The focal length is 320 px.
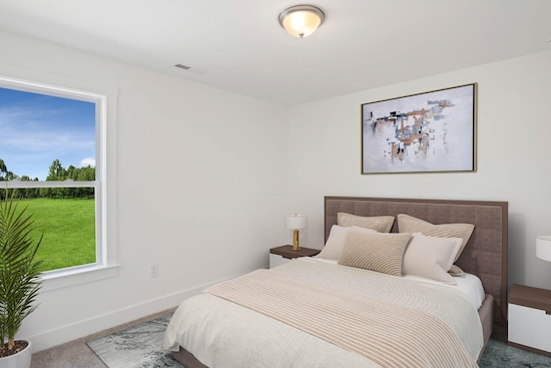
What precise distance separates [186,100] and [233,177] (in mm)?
1076

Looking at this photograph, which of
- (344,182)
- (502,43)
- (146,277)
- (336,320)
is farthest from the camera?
(344,182)

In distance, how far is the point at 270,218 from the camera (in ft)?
14.8

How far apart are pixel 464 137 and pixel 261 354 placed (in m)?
2.82

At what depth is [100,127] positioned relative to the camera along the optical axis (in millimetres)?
2960

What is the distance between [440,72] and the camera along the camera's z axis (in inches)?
130

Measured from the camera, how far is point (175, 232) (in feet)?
11.2

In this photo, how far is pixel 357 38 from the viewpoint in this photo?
8.23ft

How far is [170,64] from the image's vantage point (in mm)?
3060

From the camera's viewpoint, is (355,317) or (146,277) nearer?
(355,317)

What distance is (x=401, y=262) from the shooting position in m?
2.81

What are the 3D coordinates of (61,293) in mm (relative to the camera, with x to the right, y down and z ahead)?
(-1774, 907, 2635)

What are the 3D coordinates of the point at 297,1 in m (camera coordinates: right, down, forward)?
(0.13, -1.13, 1.99)

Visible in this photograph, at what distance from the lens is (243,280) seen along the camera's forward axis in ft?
8.72

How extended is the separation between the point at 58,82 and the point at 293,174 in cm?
300

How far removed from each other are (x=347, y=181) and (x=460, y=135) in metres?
1.37

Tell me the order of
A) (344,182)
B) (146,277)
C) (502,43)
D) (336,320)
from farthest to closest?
(344,182)
(146,277)
(502,43)
(336,320)

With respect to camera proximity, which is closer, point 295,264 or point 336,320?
point 336,320

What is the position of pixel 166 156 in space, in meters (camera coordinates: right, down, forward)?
(-1.14, -0.28, 3.35)

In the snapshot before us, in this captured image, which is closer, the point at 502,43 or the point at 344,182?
the point at 502,43

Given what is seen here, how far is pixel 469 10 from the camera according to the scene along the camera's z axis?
209cm

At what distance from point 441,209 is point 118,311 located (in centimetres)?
330

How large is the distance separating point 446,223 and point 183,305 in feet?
8.49
